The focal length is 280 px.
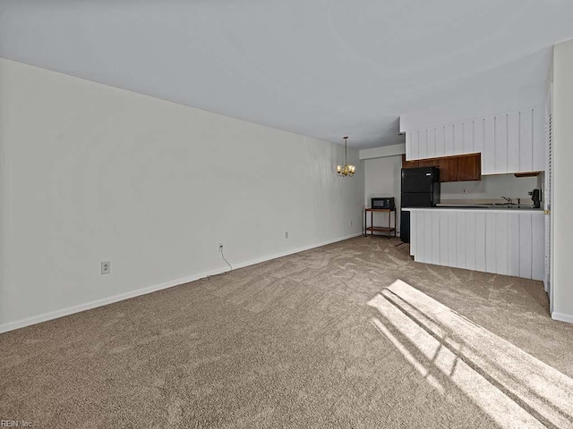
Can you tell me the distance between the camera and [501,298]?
2.98 metres

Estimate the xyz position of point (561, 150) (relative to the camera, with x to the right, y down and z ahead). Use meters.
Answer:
(2.37, -0.55, 2.42)

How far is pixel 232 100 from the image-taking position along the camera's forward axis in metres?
3.54

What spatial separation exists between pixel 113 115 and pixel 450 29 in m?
3.27

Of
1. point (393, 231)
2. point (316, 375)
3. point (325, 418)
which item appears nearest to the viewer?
point (325, 418)

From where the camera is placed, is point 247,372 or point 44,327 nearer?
point 247,372

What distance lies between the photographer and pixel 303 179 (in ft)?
18.7

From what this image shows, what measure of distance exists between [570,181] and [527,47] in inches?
47.7

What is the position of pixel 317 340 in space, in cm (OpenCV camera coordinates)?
(24, 98, 218)

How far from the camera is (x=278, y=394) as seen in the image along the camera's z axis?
1.60m

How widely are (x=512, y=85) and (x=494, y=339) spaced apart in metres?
2.89

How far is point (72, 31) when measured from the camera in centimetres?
207

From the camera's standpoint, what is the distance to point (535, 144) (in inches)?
139

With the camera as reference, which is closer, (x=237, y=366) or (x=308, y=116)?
(x=237, y=366)

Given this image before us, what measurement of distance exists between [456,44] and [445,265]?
3.14m

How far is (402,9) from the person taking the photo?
1861 millimetres

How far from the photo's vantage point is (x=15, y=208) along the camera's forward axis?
2.47 meters

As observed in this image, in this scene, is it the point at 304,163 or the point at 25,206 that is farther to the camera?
the point at 304,163

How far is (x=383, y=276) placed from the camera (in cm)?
383

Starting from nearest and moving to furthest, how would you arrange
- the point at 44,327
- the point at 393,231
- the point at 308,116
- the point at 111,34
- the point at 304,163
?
the point at 111,34 → the point at 44,327 → the point at 308,116 → the point at 304,163 → the point at 393,231

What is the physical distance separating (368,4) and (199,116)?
2690mm

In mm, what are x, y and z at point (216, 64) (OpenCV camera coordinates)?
(-651, -1390, 2607)

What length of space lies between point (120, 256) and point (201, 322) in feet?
4.33
